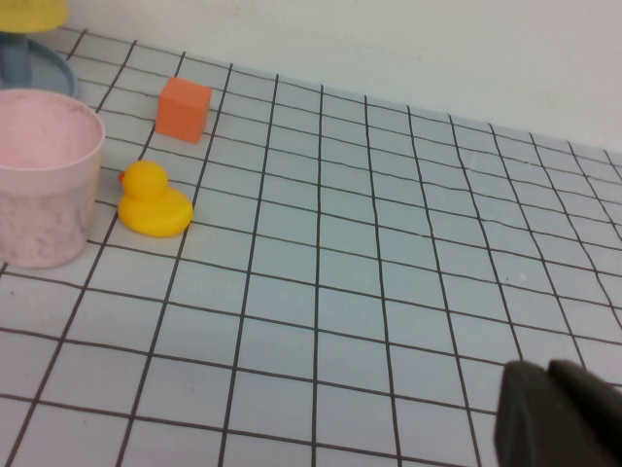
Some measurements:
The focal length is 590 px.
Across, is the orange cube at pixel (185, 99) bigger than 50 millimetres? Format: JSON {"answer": false}
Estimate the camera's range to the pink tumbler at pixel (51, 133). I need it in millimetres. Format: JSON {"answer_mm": 323}
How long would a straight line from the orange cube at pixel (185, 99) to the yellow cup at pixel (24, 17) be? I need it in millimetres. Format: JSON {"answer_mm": 111}
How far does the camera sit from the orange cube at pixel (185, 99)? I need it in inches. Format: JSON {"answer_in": 16.3}
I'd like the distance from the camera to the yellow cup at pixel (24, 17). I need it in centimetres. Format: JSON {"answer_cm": 38.1}
